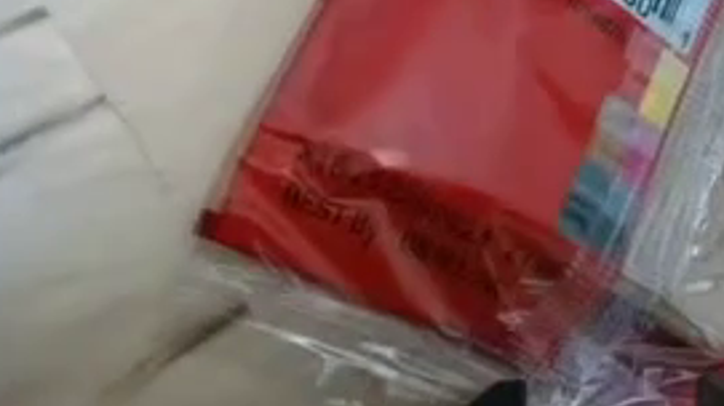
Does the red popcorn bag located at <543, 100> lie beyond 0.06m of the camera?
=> Yes
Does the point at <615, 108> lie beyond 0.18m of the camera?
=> No
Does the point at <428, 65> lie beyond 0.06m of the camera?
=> Yes
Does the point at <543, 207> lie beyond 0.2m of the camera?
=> No
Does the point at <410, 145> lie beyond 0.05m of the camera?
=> Yes
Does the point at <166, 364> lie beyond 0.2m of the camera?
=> No
